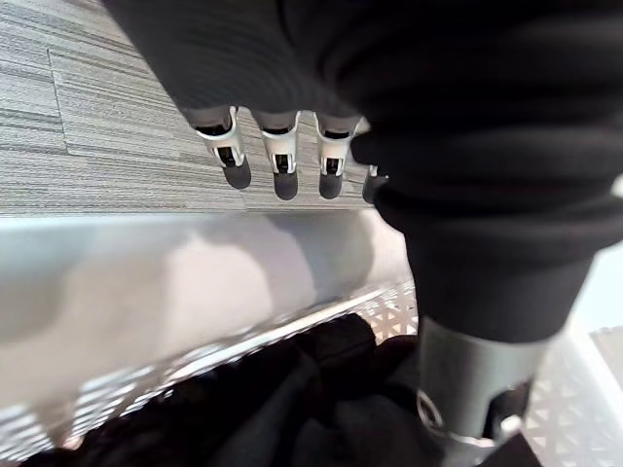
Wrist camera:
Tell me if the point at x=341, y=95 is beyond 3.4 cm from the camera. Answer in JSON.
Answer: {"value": true}
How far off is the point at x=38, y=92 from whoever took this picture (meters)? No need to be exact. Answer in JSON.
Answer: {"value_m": 0.58}
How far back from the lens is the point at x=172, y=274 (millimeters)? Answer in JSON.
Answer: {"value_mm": 91}
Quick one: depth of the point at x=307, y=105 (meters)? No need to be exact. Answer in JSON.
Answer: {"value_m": 0.09}
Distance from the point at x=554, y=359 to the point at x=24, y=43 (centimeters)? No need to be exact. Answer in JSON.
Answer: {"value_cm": 100}
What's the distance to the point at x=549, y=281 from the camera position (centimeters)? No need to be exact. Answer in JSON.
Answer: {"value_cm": 5}
